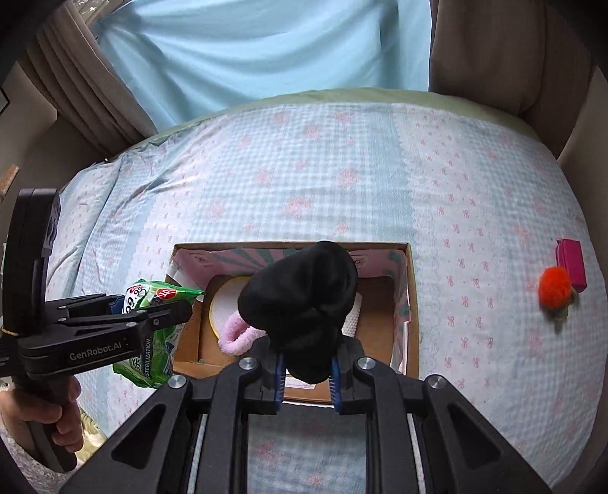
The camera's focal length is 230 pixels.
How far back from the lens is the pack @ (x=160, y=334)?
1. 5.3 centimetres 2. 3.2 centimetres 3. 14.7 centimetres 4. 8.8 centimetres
3
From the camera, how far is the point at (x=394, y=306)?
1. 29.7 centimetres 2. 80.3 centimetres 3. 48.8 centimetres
1
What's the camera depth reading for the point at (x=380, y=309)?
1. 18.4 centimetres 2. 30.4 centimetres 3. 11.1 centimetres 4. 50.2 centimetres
2
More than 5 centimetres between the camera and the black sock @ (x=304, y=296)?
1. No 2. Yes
2
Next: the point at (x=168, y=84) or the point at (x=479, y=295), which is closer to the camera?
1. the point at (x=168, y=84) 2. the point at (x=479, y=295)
2
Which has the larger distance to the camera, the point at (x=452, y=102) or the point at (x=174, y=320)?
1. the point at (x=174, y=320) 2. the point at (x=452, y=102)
2
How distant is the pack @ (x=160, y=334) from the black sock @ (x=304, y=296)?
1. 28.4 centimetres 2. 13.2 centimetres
2
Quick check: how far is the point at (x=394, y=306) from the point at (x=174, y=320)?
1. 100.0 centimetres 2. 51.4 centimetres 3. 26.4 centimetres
3
